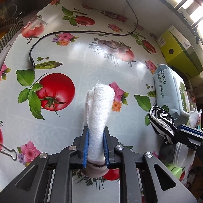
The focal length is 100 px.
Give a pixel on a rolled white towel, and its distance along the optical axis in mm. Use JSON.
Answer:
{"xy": [99, 109], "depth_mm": 115}

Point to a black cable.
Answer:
[70,31]

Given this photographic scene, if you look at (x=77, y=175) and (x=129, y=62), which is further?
(x=129, y=62)

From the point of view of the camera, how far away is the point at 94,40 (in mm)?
203

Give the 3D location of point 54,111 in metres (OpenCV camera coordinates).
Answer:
(-0.074, 0.015, 0.138)

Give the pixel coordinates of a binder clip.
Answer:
[1,150]

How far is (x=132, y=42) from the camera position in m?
0.256

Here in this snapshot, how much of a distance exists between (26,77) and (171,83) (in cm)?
29.8

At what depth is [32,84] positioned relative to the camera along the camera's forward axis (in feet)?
0.442

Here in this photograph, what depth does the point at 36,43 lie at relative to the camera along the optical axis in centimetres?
15.1

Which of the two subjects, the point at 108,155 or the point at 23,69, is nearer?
the point at 108,155

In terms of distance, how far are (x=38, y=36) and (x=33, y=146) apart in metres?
0.237

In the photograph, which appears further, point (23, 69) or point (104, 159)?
point (23, 69)

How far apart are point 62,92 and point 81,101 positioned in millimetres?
35

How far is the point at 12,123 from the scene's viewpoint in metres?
0.107

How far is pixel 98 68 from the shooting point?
0.183 metres

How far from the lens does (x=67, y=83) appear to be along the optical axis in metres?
0.156

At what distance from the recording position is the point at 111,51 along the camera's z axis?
0.209m

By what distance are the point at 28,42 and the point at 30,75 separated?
0.092m

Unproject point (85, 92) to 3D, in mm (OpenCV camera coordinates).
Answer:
(-28, -16, 162)
